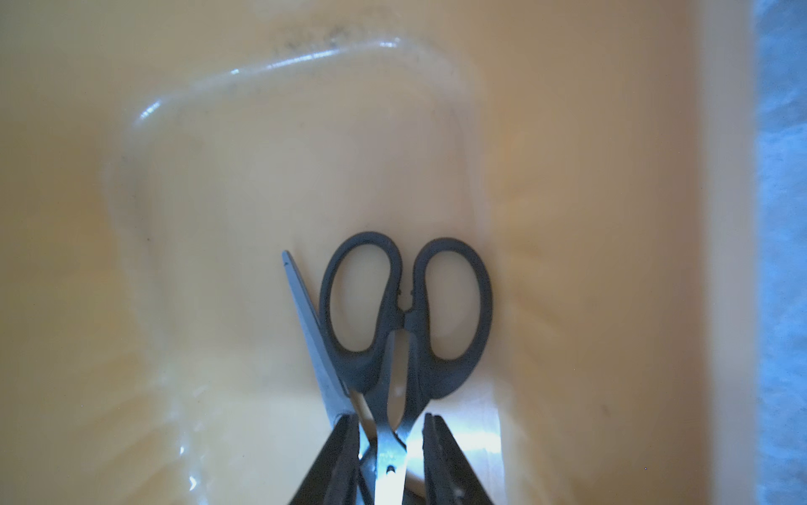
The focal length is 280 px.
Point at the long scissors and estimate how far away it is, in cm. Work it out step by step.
Position in the image: (359, 370)
Opposite edges: (319, 384), (488, 335)
Span in the image = √((488 − 319)² + (384 − 335)²) = 176 px
Real span ≈ 6.6 cm
Distance from the camera = focal length × real span ÷ span in the image = 280 × 6.6 ÷ 176 = 10.5 cm
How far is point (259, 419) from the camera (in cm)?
11.6
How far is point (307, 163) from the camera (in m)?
0.098
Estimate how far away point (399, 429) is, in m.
0.106
